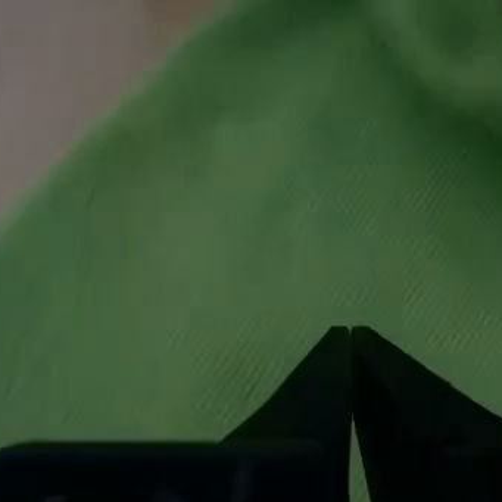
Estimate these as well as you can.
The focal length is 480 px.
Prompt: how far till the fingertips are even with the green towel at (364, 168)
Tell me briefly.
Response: It's 4.9 cm.

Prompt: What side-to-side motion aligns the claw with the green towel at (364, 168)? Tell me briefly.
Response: It's 0.6 cm to the right.

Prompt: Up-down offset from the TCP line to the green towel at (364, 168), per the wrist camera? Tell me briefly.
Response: Nudge it 3.5 cm up.

